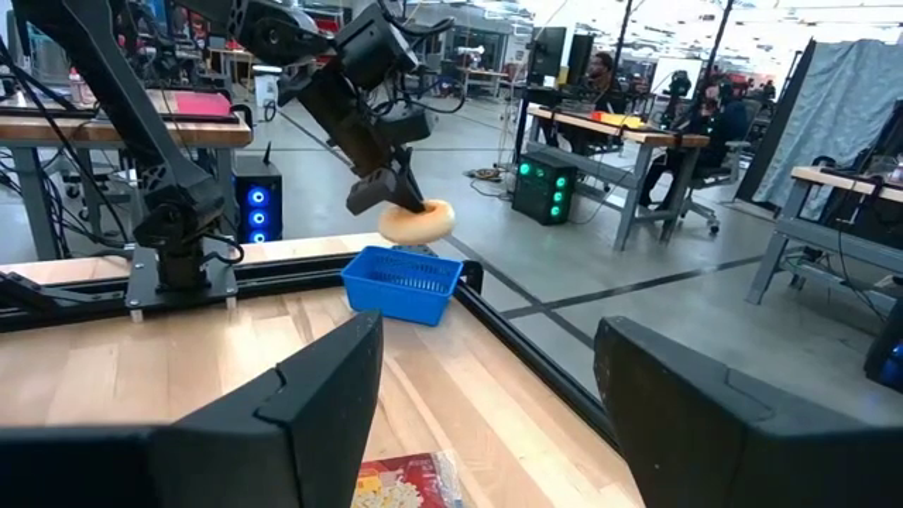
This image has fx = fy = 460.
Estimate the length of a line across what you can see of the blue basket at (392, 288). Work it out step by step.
True span ≈ 17.1 cm
Edge pixels: (341, 274), (451, 294)
Span in the image = √((451 - 341)² + (294 - 274)²) = 112 px
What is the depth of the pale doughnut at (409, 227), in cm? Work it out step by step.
True span ≈ 10.2 cm
Edge pixels: (378, 228), (453, 218)
Span in the image = √((453 - 378)² + (228 - 218)²) = 76 px
Depth = focal length · true span / span in the image = 460 · 10.2 / 76 = 61.7 cm
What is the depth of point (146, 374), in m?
0.48
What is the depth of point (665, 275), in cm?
301.0
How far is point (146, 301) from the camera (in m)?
0.56
